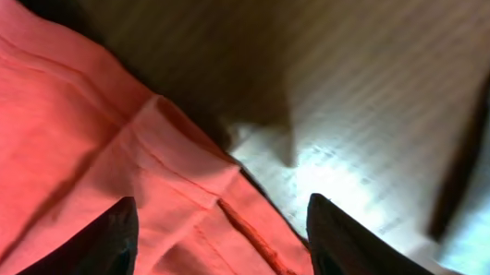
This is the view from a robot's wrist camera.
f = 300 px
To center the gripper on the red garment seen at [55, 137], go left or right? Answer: left
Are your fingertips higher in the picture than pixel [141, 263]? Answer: yes
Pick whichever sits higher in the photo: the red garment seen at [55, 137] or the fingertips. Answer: the red garment seen at [55, 137]
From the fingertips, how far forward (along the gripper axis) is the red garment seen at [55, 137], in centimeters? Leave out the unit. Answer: 2.2
